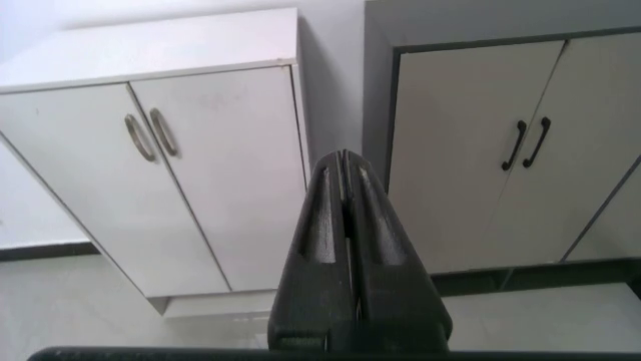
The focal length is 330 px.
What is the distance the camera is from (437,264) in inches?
41.53

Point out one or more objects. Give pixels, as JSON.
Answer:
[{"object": "black cabinet", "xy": [471, 140]}, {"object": "white cabinet", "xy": [200, 60]}]
